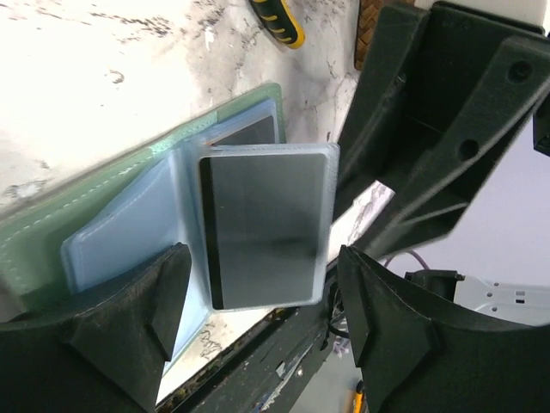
camera depth of point <326, 28> = 10 in.
point <366, 225> z distance from camera = 21 in.
deeper object, point <405, 350> vs point <119, 59> = Point <119, 59>.
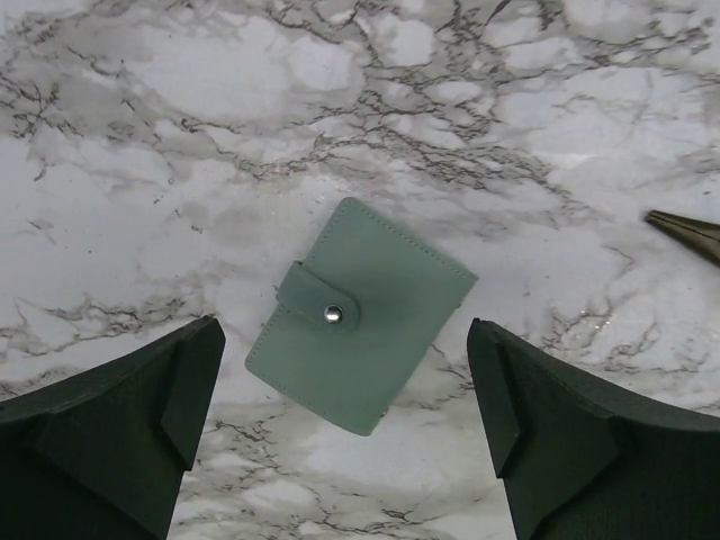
camera depth of point <696, 155> = 8 in.
point <359, 92> z distance from camera = 9 in.
